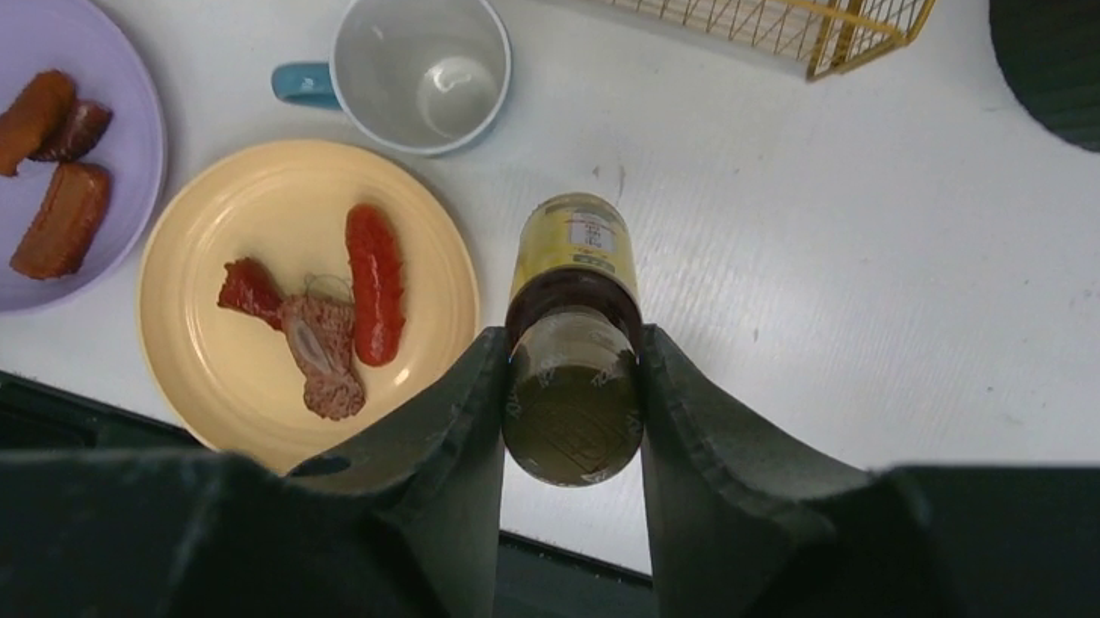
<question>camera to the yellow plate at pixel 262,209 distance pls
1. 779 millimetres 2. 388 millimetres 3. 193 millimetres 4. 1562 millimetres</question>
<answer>2. 388 millimetres</answer>
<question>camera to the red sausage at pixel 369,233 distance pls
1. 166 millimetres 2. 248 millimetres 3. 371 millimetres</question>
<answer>3. 371 millimetres</answer>
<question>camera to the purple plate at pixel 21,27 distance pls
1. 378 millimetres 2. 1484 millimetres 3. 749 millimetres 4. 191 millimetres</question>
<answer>1. 378 millimetres</answer>
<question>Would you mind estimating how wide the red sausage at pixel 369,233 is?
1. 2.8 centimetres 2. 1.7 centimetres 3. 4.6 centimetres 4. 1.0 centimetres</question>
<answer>1. 2.8 centimetres</answer>
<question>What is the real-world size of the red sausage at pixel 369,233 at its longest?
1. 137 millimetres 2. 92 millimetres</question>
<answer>2. 92 millimetres</answer>
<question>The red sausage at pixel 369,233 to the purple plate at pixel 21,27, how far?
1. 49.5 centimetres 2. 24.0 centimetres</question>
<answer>2. 24.0 centimetres</answer>
